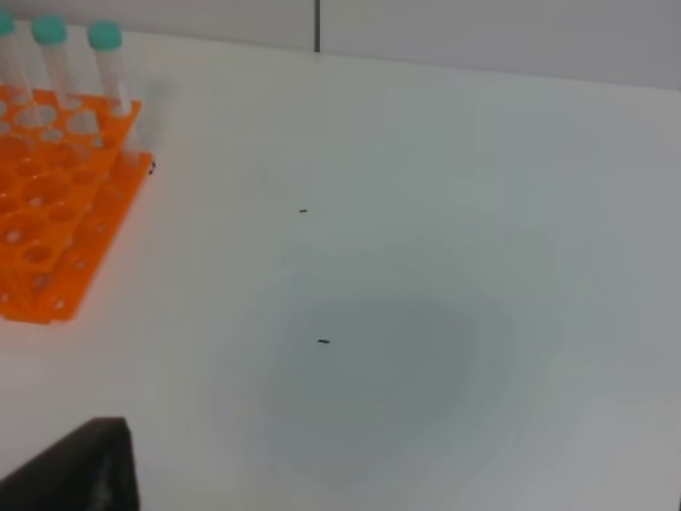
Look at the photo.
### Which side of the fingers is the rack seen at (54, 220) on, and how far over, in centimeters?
left by 20.9 cm

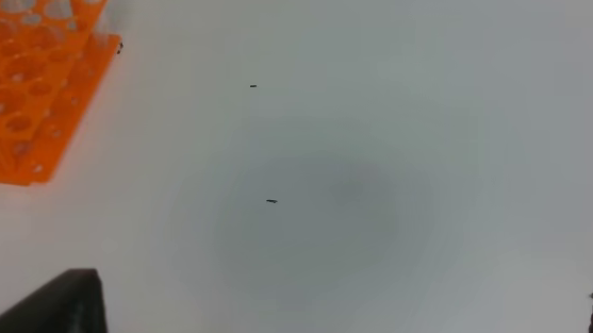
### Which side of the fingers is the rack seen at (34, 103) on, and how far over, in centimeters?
left by 20.3 cm

